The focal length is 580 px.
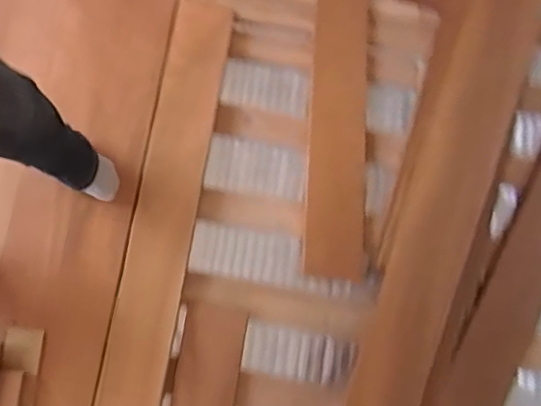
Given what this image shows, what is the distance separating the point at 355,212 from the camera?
60.63 inches

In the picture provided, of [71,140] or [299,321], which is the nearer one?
[71,140]

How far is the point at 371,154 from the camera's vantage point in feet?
5.185

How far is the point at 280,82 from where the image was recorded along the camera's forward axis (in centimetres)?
160.2

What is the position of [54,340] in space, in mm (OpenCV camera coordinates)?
(-511, 329, 1305)

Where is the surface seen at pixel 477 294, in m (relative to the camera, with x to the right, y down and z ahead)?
(0.506, 0.231, 1.601)

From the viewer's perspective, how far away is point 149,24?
154.9 cm

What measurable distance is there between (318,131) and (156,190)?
1.566 ft

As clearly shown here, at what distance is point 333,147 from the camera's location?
1.586m

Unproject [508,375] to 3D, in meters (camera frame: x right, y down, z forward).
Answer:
(0.553, 0.414, 1.543)

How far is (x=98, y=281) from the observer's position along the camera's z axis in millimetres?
1348

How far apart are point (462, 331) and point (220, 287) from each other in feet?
2.087

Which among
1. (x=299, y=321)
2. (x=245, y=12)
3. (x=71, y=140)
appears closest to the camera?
(x=71, y=140)

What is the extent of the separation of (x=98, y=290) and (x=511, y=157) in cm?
111.3

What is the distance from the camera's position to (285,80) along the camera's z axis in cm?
160.0

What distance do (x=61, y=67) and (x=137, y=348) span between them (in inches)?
30.76

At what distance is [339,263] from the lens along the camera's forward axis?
4.884ft

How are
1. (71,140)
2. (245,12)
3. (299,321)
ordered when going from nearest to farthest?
(71,140) < (299,321) < (245,12)

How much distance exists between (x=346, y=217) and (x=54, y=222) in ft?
2.423

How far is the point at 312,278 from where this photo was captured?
1.466 metres

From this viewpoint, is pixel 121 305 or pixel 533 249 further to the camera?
pixel 533 249

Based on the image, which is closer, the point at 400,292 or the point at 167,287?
the point at 167,287

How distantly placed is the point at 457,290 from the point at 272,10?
87.3 centimetres
